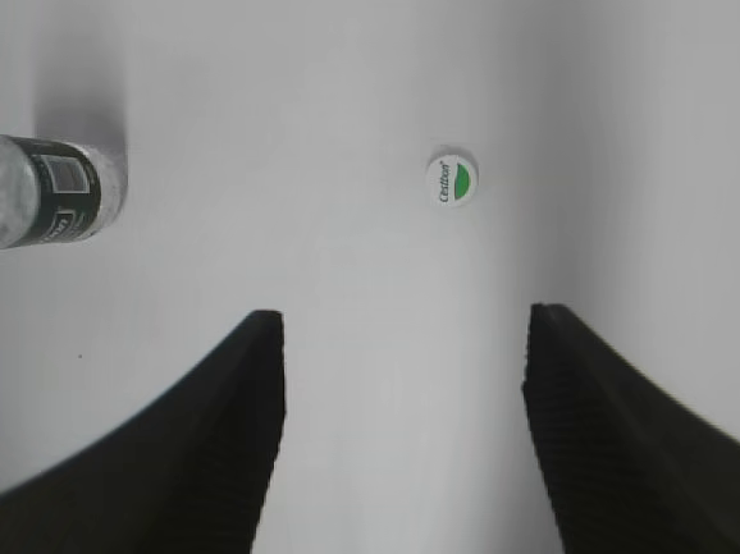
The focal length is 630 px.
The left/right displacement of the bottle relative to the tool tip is 7.0 in left.
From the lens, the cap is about 14.4 in away.
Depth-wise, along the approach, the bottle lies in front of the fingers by 8.3 in.
